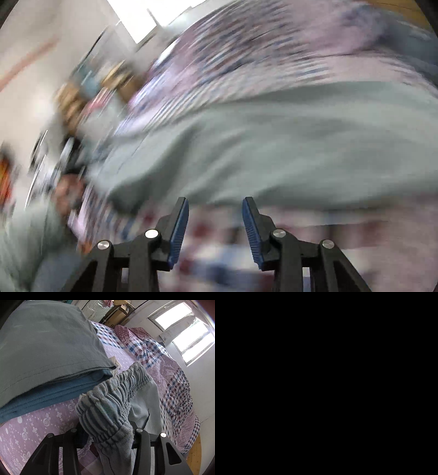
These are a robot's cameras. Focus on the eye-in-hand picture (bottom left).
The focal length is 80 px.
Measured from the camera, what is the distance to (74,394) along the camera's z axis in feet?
0.343

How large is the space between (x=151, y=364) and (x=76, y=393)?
552mm

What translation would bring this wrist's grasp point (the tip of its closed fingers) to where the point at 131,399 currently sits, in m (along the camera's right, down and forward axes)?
(0.046, -0.025, 0.012)

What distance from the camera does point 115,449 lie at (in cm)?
6.7

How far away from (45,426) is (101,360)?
128mm

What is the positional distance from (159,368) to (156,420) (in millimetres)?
512

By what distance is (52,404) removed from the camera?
84 mm

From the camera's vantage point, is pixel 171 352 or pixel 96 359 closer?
pixel 96 359

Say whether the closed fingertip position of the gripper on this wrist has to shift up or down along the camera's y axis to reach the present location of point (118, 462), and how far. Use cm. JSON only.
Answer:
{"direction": "down", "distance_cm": 3.7}

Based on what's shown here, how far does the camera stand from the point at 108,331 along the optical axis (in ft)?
1.534

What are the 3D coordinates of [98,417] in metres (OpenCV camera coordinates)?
(-0.006, 0.021, 0.070)

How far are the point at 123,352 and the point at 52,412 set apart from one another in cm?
45.4

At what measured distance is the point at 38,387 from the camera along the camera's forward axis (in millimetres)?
70

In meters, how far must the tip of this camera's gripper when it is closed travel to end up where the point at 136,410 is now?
0.059

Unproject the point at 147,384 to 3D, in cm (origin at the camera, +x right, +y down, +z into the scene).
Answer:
(8.5, -1.8, 15.4)

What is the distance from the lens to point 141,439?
0.065 meters

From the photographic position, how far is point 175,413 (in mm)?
538

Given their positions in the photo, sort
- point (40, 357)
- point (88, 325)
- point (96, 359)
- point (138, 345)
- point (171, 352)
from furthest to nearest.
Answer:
point (171, 352)
point (138, 345)
point (88, 325)
point (96, 359)
point (40, 357)

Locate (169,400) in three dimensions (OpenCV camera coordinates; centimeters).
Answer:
(50.3, 5.6, 51.1)

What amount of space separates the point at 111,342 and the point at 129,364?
157mm

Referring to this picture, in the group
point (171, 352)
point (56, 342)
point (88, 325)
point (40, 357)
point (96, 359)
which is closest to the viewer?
point (40, 357)

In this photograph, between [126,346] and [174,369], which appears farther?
[174,369]

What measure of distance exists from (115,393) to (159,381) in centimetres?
56.1

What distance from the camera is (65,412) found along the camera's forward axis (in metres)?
0.099

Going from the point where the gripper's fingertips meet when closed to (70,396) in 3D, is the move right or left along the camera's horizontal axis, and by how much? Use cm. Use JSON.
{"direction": "left", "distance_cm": 4.6}

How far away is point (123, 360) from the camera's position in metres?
0.346

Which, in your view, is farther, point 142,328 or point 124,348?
point 142,328
